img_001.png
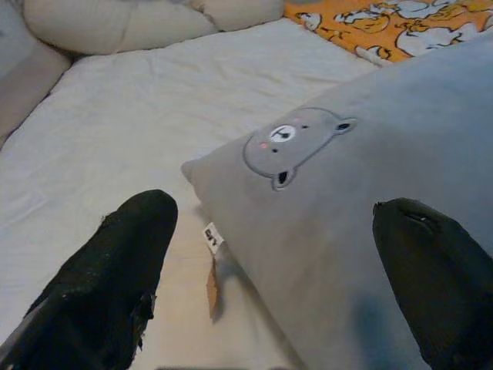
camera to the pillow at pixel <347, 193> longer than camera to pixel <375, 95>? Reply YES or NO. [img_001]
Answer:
NO
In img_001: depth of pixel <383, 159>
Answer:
About 18.2 cm
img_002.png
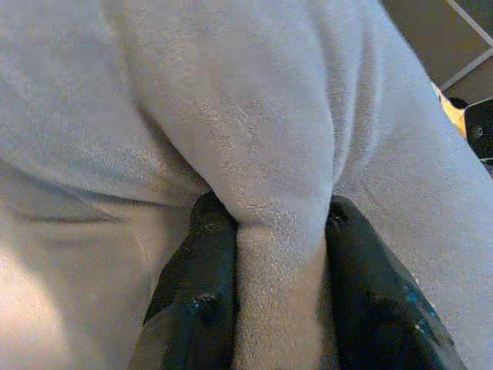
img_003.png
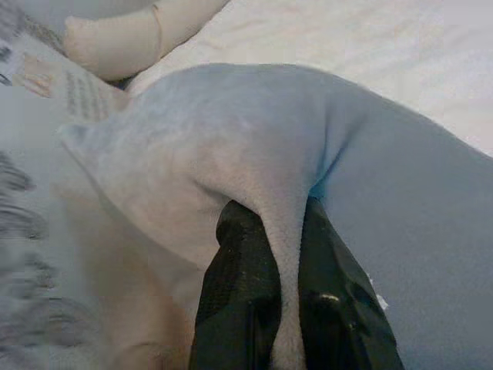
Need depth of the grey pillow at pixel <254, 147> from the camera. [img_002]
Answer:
About 7.2 cm
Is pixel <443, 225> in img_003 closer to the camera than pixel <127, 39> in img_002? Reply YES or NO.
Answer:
NO
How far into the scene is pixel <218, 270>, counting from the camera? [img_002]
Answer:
About 6.2 cm
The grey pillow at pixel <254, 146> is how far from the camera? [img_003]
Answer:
About 8.6 cm
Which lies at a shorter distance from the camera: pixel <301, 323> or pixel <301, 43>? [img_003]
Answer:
Pixel <301, 323>
